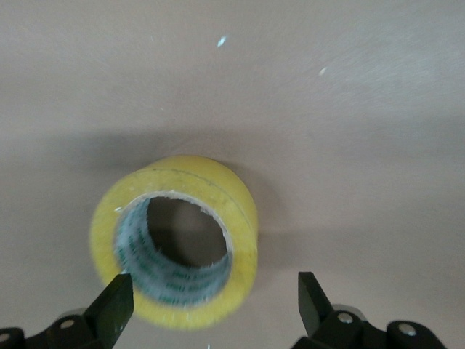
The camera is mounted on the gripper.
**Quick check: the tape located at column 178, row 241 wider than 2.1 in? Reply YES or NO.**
YES

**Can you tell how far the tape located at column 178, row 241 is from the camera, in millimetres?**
Looks like 232 mm.

